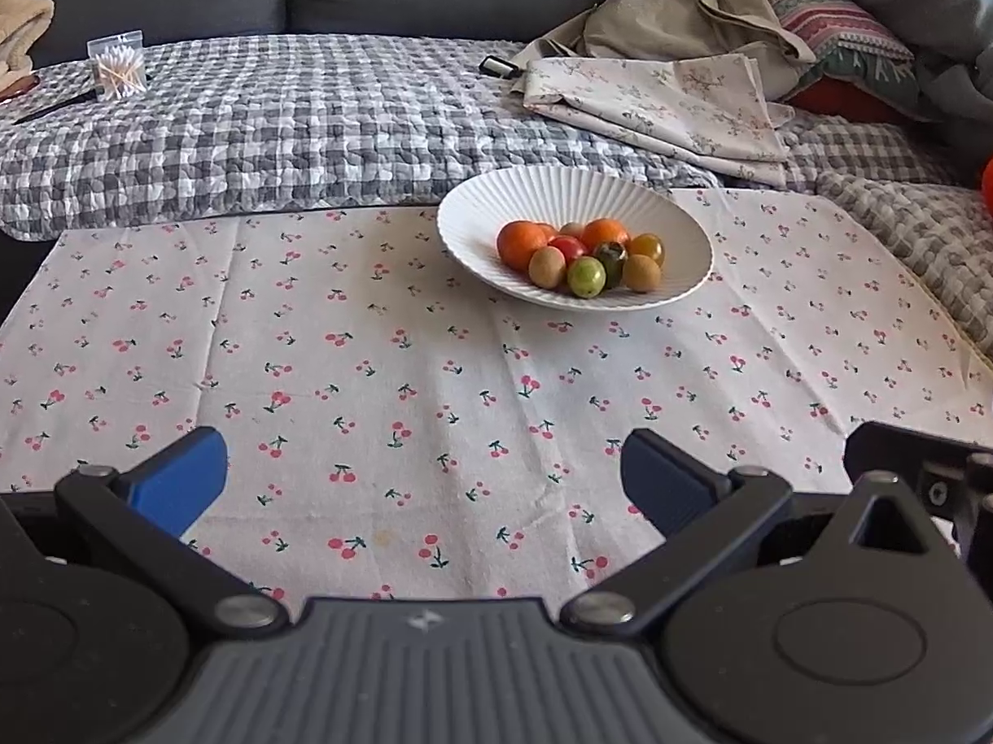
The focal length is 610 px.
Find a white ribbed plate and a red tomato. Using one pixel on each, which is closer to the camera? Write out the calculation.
White ribbed plate: pixel (483, 204), depth: about 50.5 cm
Red tomato: pixel (574, 248), depth: about 43.9 cm
Depths: 43.9 < 50.5
Closer: red tomato
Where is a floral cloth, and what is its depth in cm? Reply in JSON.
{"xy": [700, 112], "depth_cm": 66.1}
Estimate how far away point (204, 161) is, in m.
0.539
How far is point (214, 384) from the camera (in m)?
0.370
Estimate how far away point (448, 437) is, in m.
0.338
